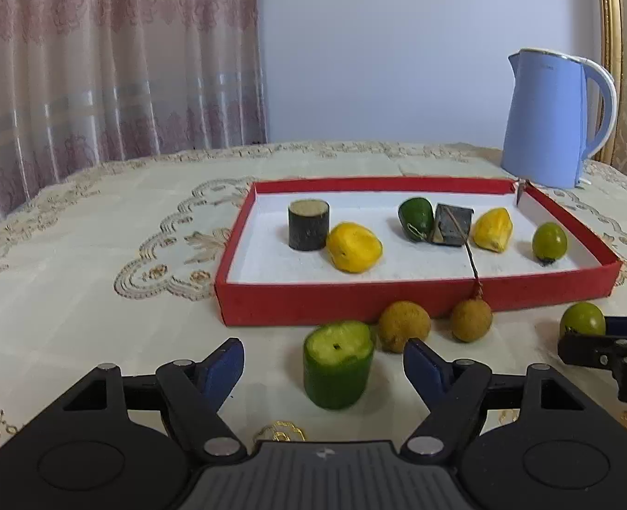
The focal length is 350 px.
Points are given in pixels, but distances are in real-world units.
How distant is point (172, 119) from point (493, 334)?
1.089 metres

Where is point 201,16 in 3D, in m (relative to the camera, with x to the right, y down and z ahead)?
(-0.412, -0.860, 0.989)

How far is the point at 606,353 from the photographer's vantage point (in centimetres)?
12.7

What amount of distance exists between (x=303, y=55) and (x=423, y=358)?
135.8cm

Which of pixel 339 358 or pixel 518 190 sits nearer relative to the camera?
pixel 339 358

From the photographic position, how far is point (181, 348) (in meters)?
0.200

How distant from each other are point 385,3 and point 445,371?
4.394ft

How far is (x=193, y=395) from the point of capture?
7.8cm

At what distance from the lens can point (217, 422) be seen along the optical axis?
6.8 cm

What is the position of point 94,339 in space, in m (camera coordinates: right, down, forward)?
(-0.154, 0.058, 0.204)

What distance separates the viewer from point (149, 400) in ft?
0.279

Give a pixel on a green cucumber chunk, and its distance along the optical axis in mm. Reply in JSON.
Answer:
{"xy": [338, 363], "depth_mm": 136}

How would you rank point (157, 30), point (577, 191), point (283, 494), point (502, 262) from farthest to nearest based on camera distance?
point (157, 30) → point (577, 191) → point (502, 262) → point (283, 494)

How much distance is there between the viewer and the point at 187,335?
0.690ft

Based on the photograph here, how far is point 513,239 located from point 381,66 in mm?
1077

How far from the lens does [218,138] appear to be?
1.247 meters

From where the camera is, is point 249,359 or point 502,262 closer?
point 249,359

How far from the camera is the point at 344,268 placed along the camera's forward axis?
10.24 inches

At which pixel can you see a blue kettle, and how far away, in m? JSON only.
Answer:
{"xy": [554, 120], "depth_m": 0.433}

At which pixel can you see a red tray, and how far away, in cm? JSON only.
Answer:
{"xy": [419, 298], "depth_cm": 20.2}
